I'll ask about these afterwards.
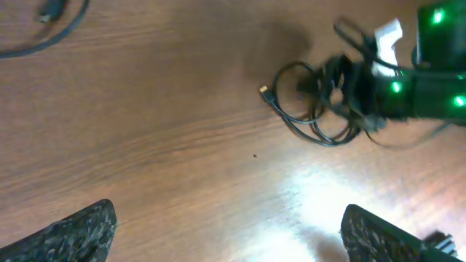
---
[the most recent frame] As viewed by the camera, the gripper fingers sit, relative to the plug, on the right.
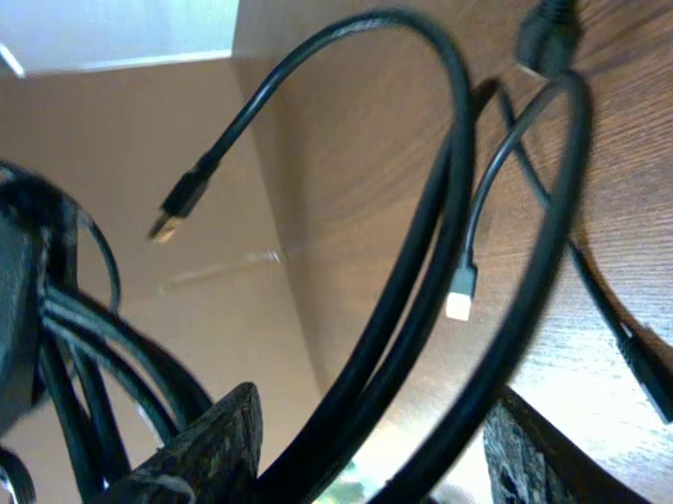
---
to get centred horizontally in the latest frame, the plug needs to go left.
